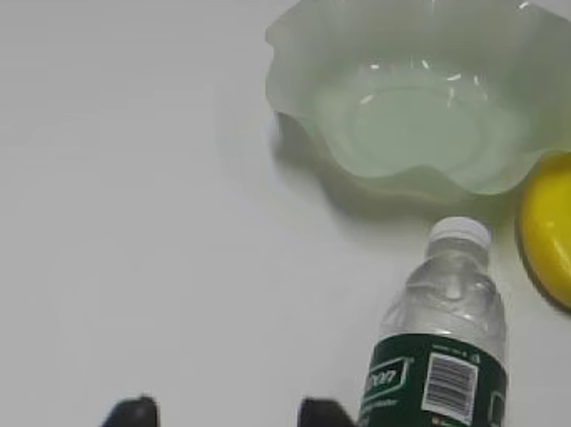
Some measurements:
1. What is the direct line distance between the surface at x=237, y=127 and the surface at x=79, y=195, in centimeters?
About 12.0 centimeters
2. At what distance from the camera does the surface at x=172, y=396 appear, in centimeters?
About 40.4 centimeters
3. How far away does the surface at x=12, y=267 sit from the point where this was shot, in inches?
About 18.0 inches
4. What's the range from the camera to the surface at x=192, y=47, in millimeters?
About 623 millimeters
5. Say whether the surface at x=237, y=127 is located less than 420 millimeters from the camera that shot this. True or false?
False
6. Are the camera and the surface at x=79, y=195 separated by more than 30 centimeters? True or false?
True
